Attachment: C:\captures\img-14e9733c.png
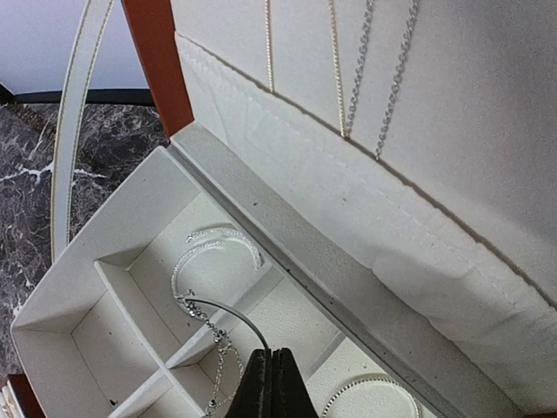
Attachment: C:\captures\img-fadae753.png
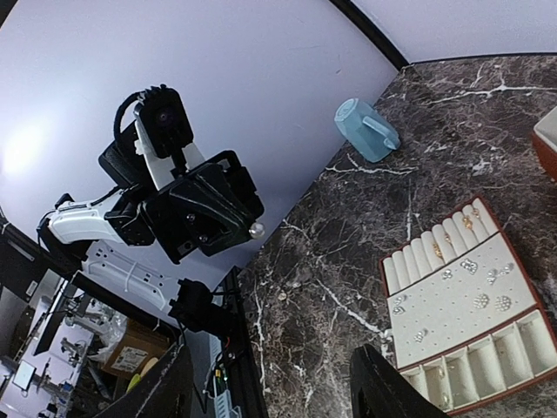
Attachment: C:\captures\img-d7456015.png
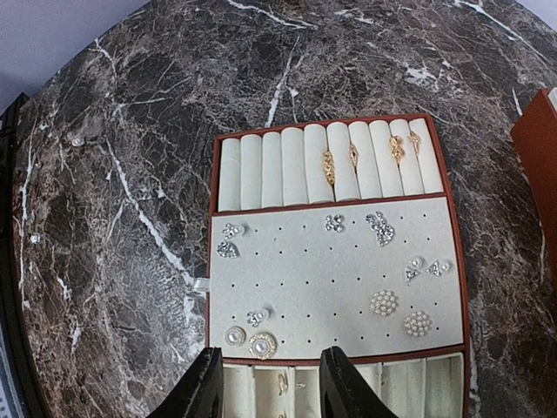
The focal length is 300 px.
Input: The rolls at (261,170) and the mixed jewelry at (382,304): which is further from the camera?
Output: the rolls
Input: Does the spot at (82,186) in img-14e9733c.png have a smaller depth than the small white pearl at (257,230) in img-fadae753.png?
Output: no
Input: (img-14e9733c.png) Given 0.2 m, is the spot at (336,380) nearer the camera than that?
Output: yes
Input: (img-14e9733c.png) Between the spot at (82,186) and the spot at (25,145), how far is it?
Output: 0.180 m
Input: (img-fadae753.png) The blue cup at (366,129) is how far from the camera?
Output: 0.495 m
